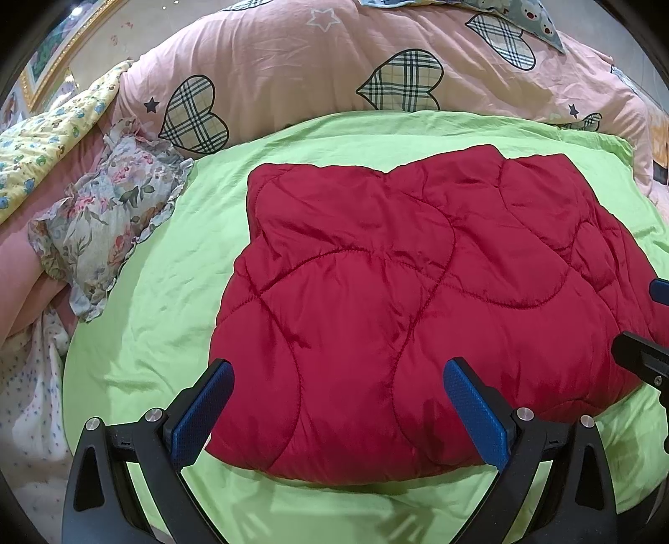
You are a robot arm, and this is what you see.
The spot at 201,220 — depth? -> Roughly 48.9 cm from the viewpoint.
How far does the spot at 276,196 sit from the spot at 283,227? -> That's roughly 4.3 cm.
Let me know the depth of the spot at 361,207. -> Estimated at 25.3 cm.
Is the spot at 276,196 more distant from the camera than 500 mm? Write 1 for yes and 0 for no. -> 0
